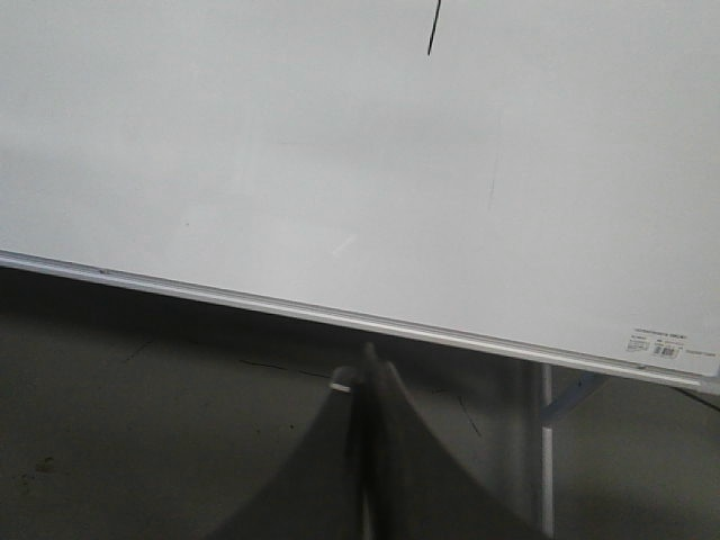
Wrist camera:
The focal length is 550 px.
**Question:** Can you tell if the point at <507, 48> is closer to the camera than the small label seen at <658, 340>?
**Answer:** Yes.

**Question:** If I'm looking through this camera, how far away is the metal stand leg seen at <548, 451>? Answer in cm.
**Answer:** I'd estimate 105.8 centimetres.

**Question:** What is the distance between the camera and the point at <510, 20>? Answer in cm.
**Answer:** Maybe 40.0 centimetres.

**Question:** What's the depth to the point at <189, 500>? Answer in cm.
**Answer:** Roughly 106.8 centimetres.

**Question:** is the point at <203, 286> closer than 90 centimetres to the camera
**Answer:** Yes.

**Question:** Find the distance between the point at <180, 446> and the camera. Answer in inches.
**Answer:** Close to 44.2 inches.

